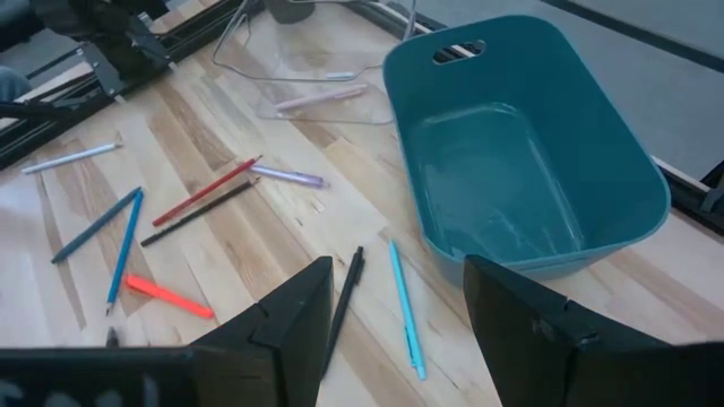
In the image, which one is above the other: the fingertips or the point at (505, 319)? the fingertips
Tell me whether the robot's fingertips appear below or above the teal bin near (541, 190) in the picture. below
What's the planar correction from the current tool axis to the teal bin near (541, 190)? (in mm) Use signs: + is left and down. [-189, 73]
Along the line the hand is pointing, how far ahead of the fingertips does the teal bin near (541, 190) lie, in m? 0.295
